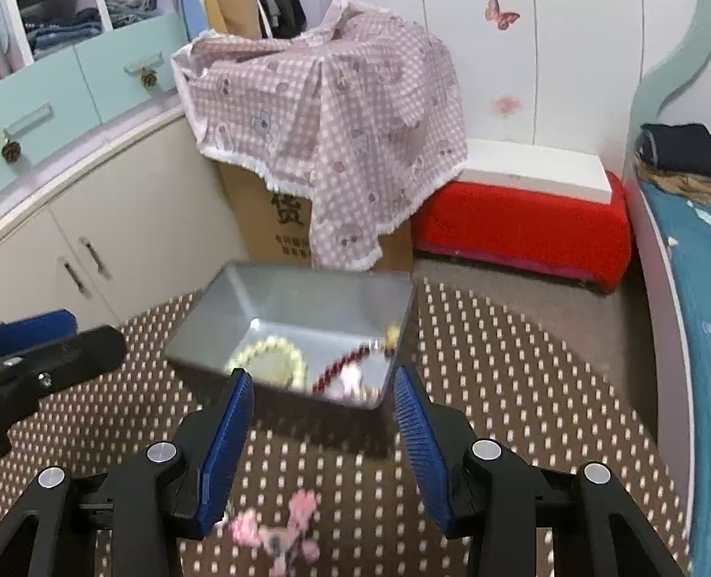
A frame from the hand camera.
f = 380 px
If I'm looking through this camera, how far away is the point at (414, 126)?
97.5 cm.
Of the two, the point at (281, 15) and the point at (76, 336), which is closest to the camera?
The point at (76, 336).
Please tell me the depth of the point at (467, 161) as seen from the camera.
120.4 cm.
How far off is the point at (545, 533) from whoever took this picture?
16.3 cm.
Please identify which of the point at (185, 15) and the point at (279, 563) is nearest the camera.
The point at (279, 563).
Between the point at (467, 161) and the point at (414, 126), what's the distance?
31.5 cm.
